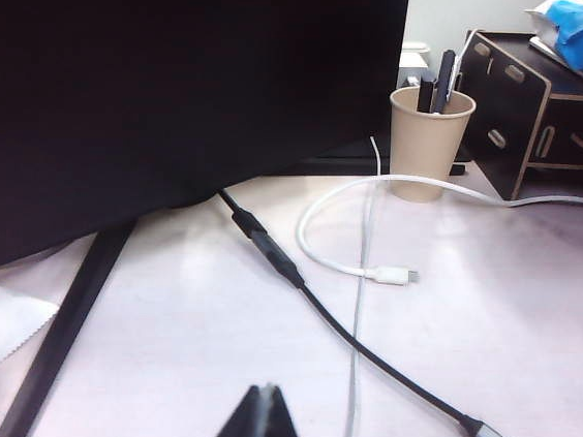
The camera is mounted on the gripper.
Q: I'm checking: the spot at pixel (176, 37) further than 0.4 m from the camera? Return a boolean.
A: false
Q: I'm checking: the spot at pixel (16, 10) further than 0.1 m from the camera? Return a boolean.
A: true
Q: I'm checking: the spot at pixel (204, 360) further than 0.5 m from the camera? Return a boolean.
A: false
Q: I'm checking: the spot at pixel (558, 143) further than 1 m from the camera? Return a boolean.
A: false
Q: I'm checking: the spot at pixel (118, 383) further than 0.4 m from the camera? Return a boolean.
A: false
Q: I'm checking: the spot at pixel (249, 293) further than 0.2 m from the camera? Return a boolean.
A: true
